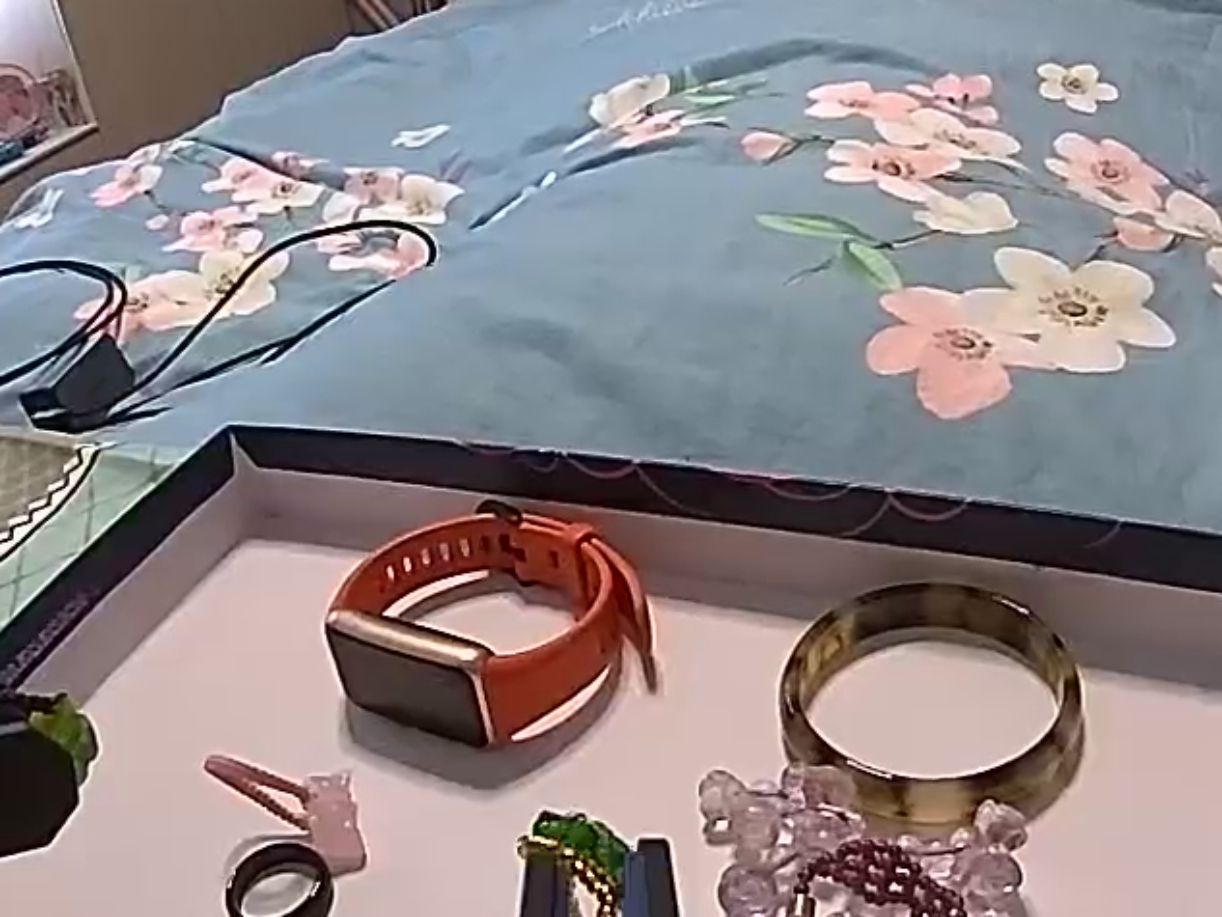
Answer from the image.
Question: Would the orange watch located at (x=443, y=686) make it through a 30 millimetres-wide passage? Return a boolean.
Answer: False

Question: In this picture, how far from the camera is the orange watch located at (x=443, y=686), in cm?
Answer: About 24.1 centimetres.

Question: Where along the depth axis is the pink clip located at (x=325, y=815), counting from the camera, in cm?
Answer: About 23.0 centimetres.

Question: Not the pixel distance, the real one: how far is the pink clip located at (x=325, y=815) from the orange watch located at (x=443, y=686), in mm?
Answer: About 36 millimetres.

